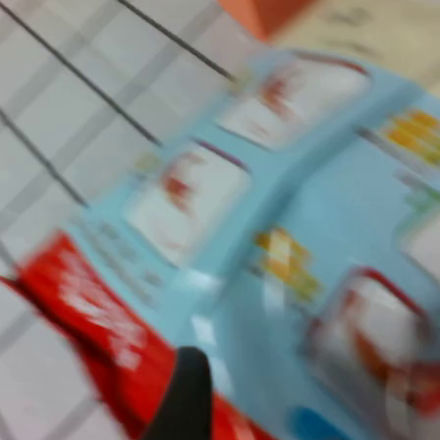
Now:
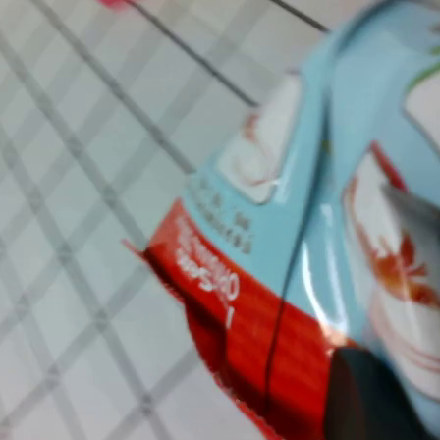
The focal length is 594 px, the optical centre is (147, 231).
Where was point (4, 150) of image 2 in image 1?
out of view
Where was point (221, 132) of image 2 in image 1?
[75, 121]
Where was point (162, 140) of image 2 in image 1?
[16, 126]
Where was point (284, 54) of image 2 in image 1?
[134, 55]
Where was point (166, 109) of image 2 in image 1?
[20, 96]
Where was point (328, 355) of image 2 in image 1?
moved
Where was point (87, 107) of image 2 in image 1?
out of view
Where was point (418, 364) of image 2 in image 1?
moved
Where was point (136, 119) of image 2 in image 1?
out of view
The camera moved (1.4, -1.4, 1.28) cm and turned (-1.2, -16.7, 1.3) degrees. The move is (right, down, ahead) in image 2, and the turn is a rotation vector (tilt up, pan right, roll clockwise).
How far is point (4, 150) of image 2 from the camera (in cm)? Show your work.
In image 1: out of view, so can't triangulate
Depth ≈ 37.3 cm
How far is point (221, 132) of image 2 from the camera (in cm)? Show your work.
In image 1: (75, 121)
Lens distortion: small
Corrected for the turn = (75, 121) rotated by (1.2, 16.7, -1.3) degrees = (247, 107)
Parallax in x = 247 - 221 = 26 px
Pixels from centre = 247 - 147 = 100 px
Depth = (focal length × move right - pixels from centre × move ahead) / parallax = (594 × 1.4 - 100 × 1.28) / 26 = (831.6 - 128) / 26 = 703.6 / 26 = 27.1 cm
